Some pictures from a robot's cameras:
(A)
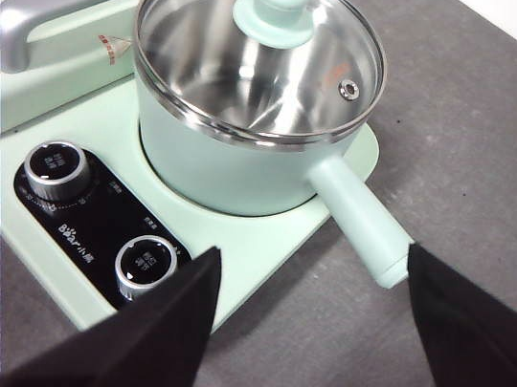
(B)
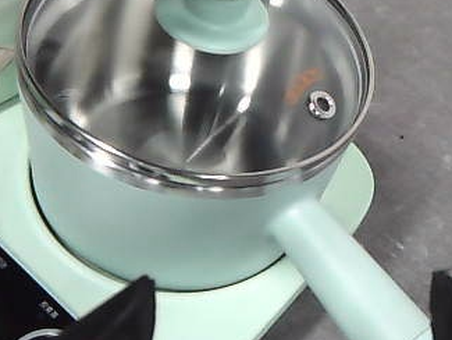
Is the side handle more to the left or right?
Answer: right
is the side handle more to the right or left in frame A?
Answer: right
